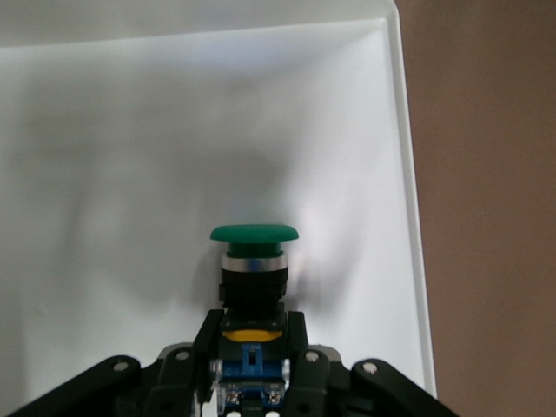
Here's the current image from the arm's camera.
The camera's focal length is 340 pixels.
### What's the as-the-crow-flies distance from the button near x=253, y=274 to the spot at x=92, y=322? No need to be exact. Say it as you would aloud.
Nine centimetres

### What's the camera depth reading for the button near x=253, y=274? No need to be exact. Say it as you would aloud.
Fourteen centimetres

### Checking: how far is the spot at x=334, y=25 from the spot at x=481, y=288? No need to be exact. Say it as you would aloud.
Sixteen centimetres

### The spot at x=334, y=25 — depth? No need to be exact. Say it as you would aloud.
Seventeen centimetres

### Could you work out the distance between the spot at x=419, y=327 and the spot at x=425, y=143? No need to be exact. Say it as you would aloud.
Ten centimetres

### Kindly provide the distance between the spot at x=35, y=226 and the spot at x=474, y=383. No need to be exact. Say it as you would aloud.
Twenty-five centimetres

